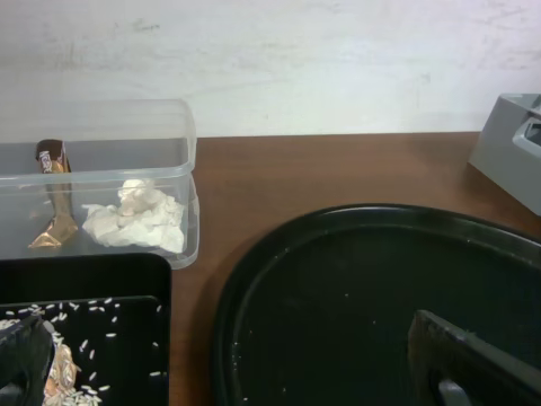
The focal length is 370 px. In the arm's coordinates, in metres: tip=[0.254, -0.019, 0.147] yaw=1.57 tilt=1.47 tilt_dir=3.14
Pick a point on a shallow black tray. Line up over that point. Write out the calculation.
Shallow black tray: at (330, 283)
Going straight down, the gripper lands: below the image
Offset right in the image ≈ 0.092 m
Offset up in the image ≈ 0.180 m
Image right, in the arm's axes = (cos(yaw), sin(yaw)) = (cos(1.57), sin(1.57)) = (0.001, 1.000)
Image up, in the arm's axes = (-sin(yaw), cos(yaw)) = (-1.000, 0.001)
Move = offset right × image right + offset up × image up = 0.092 × (0.001, 1.000) + 0.180 × (-1.000, 0.001) = (-0.180, 0.092) m
New position = tip + move = (0.254, -0.019) + (-0.180, 0.092) = (0.074, 0.073) m
Distance to move = √((-0.180)² + 0.092²) = 0.202 m
Already lined up (within 0.02 m)? 0.202 ≥ 0.02, so no
